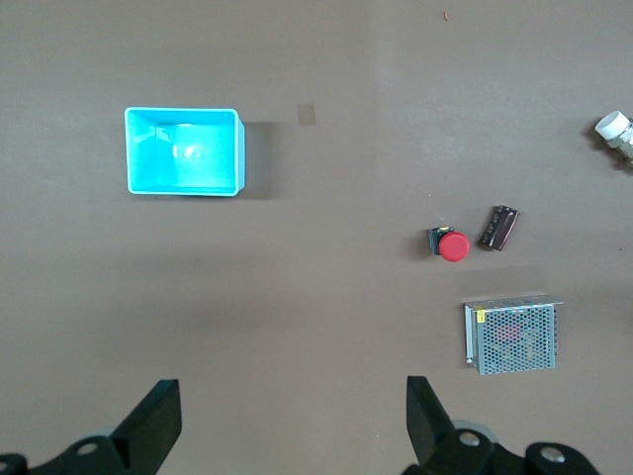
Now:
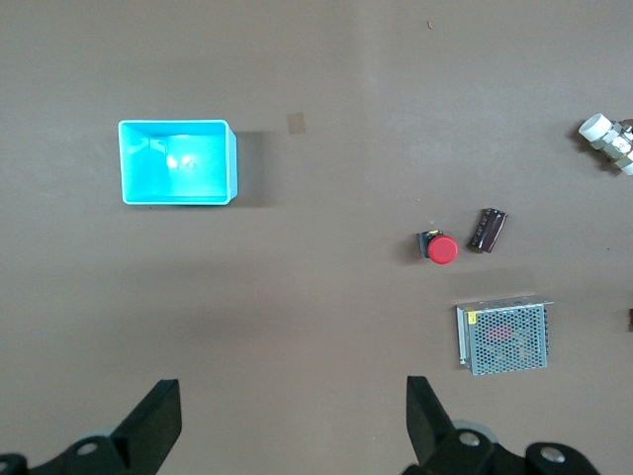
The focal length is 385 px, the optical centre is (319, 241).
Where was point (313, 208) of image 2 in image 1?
[321, 201]
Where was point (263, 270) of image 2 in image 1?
[269, 264]
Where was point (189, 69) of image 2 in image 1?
[198, 56]
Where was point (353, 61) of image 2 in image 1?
[366, 52]
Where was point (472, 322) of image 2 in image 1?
[480, 320]
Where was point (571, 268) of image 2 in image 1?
[582, 268]
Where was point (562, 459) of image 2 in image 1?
on the gripper
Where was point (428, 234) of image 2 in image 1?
[439, 230]
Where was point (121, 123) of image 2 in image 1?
[127, 110]
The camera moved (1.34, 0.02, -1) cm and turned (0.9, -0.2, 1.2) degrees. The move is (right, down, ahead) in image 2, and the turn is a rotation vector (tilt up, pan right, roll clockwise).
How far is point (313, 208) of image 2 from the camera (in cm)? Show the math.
Match in image 1: (321, 201)
Lens distortion: small
With the camera's turn undone = (321, 201) rotated by (-0.9, 0.2, -1.2) degrees = (322, 207)
Disparity in x = 322 - 313 = 9 px, too small to triangulate
Depth by eye ≈ 57.1 cm
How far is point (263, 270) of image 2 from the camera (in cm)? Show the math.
Match in image 1: (269, 264)
Lens distortion: small
With the camera's turn undone = (269, 264) rotated by (-0.9, 0.2, -1.2) degrees = (271, 271)
Disparity in x = 271 - 263 = 8 px, too small to triangulate
Depth by eye ≈ 58.5 cm
